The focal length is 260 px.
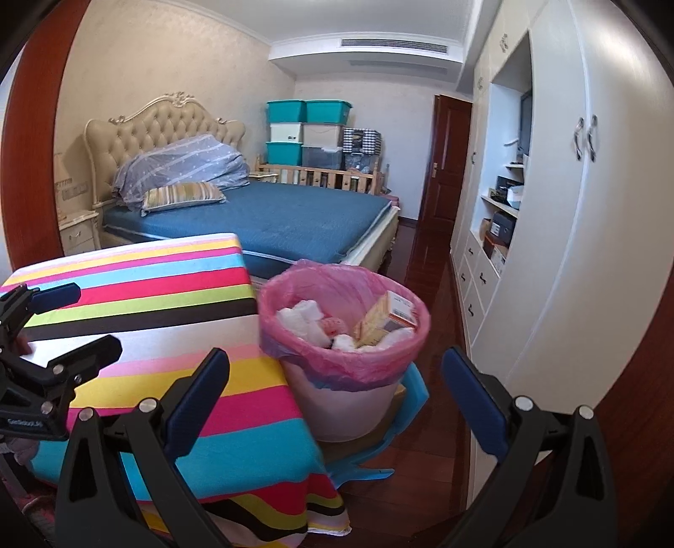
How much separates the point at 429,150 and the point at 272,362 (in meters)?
3.973

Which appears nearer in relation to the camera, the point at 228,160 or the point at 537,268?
the point at 537,268

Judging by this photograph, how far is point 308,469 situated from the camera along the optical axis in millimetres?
179

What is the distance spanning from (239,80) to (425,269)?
318.9 centimetres

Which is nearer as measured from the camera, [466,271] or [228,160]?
[466,271]

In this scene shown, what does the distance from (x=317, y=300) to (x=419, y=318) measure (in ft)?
0.582

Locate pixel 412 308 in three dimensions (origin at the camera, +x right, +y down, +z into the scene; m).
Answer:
(0.114, 0.046, 0.379)

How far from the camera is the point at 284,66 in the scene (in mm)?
3041

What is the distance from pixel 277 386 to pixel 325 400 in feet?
0.221

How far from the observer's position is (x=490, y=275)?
3.755ft

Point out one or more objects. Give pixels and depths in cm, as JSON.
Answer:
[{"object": "bin", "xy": [343, 337], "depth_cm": 34.5}, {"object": "carton", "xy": [386, 318], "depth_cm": 35.4}, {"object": "table", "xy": [139, 295], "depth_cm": 34.0}]

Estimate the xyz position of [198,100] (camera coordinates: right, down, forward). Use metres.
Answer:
(-1.461, -1.869, 1.980)

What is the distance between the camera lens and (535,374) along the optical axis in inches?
20.68

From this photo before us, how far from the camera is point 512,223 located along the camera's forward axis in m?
1.083

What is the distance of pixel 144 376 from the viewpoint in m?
0.214

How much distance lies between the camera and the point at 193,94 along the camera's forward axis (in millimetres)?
1892

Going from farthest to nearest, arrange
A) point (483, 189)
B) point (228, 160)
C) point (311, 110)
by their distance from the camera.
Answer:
point (311, 110) > point (228, 160) > point (483, 189)

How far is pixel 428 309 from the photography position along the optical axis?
1.826 meters
